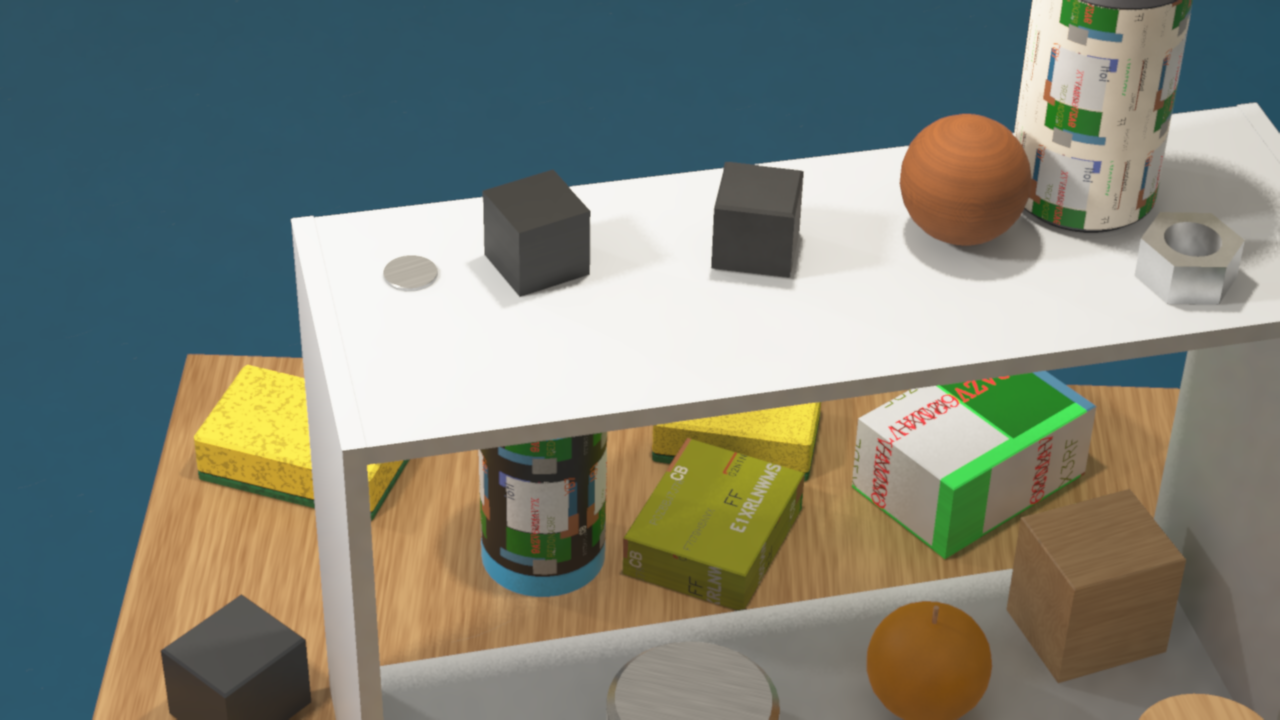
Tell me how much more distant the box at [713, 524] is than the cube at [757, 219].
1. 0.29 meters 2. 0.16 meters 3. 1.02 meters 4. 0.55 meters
1.
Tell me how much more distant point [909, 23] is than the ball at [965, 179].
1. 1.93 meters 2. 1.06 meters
1.
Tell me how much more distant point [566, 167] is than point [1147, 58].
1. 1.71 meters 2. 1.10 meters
1.
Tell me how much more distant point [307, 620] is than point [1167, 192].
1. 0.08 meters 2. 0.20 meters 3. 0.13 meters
2.
